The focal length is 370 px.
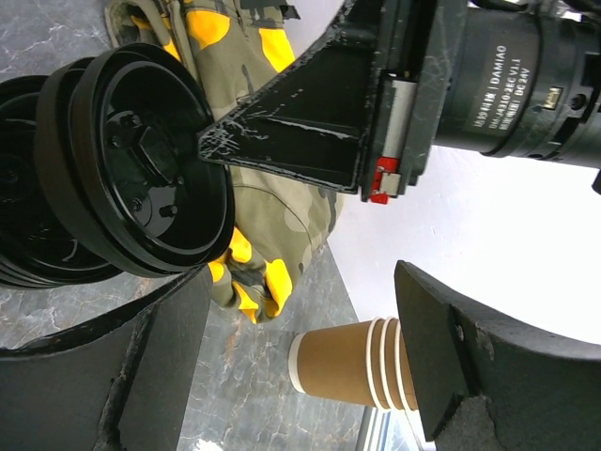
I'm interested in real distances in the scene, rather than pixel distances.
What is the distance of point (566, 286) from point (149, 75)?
1.769ft

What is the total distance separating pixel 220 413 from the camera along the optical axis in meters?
0.283

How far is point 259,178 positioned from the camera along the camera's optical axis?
325mm

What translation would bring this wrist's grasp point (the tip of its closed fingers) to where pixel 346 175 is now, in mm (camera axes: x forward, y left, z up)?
(19, -20, 42)

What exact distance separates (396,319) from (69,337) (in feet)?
1.038

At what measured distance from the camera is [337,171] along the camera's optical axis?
170 mm

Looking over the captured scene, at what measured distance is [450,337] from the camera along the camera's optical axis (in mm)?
92

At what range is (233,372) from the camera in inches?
11.93

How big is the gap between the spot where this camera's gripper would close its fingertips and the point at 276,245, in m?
0.191

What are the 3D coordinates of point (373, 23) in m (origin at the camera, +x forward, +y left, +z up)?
(0.141, -0.026, 0.079)

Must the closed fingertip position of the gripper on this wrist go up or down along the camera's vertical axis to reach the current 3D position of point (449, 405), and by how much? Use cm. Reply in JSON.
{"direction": "down", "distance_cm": 2.7}

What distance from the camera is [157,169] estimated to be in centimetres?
15.3

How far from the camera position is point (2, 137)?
132 millimetres

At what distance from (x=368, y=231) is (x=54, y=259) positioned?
442mm

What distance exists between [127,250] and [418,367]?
102 mm

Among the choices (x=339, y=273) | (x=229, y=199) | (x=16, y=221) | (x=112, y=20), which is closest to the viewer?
(x=16, y=221)

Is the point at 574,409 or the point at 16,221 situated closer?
the point at 574,409

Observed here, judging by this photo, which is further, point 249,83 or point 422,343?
point 249,83

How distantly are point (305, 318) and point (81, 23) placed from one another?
33.4 cm

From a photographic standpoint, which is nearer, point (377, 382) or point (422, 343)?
point (422, 343)

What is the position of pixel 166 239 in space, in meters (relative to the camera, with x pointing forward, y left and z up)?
(0.147, 0.056, -0.005)

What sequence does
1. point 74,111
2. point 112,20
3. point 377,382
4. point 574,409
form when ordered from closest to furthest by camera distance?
point 574,409 → point 74,111 → point 112,20 → point 377,382

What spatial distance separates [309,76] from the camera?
0.517 feet

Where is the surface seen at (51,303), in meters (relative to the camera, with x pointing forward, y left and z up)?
(0.192, 0.134, -0.040)

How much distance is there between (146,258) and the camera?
0.397 ft

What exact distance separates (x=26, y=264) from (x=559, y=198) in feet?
1.649

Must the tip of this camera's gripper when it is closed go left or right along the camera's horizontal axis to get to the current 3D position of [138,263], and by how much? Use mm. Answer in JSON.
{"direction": "left", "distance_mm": 55}
